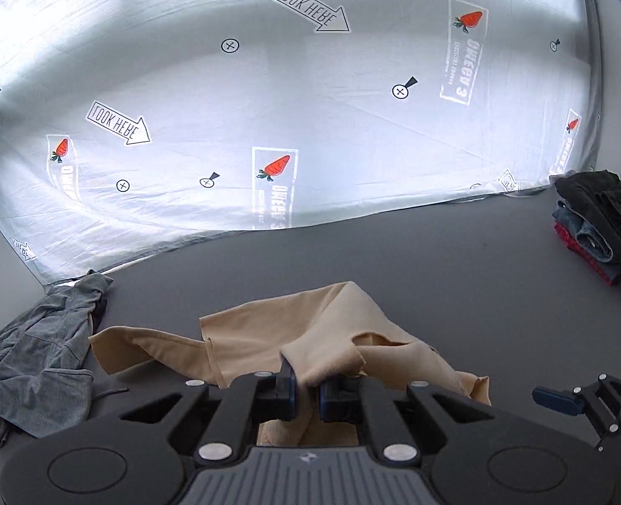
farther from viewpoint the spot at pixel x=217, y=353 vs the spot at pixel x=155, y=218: The spot at pixel x=155, y=218.
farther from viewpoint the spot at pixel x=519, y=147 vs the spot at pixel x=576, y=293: The spot at pixel x=519, y=147.
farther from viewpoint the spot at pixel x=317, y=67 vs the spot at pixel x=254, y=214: The spot at pixel x=254, y=214.
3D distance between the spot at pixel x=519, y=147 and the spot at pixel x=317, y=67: 53.7 centimetres.
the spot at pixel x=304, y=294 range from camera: 51.1 centimetres.
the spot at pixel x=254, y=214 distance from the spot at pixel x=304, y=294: 25.5 centimetres.
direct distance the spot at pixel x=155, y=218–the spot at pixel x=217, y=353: 38.7 centimetres.
